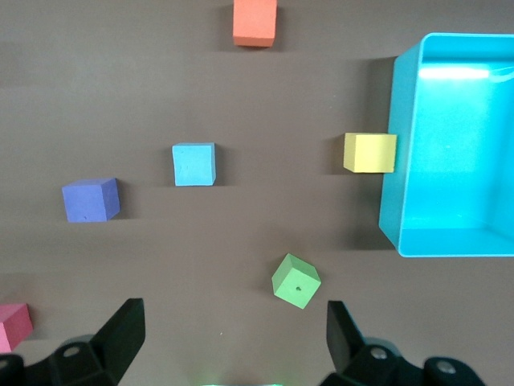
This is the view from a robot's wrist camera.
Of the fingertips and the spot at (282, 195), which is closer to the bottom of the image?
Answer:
The fingertips are nearer the bottom of the image than the spot at (282, 195).
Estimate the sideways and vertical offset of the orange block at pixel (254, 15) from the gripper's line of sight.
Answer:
0.7 cm to the right and 27.6 cm up.
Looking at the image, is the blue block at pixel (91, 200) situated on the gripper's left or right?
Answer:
For the blue block at pixel (91, 200), it's left.
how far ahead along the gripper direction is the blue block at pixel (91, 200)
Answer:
Still 33.2 cm.
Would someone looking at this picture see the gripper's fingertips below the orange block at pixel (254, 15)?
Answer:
Yes.
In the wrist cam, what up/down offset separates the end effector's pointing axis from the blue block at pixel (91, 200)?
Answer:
Moving 1.2 cm up aligns it.
